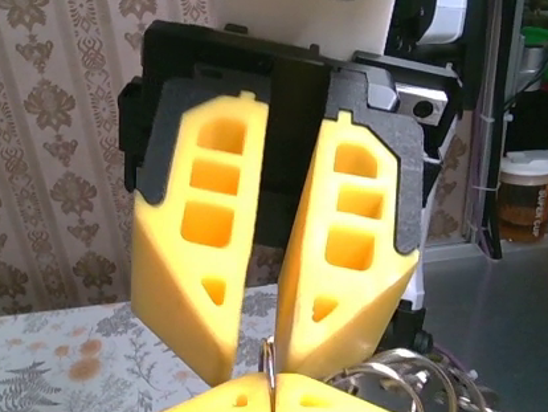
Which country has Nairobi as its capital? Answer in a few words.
Kenya
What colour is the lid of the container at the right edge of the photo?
The lid is white.
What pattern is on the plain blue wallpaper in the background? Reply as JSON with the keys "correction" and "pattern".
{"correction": "The wallpaper is not plain blue; it is beige and pinkish with a printed design.", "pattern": "brown ornamental motifs"}
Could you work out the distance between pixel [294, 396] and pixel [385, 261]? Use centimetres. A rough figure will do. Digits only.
4
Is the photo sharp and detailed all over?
No, the picture is rather soft and grainy, with little fine detail.
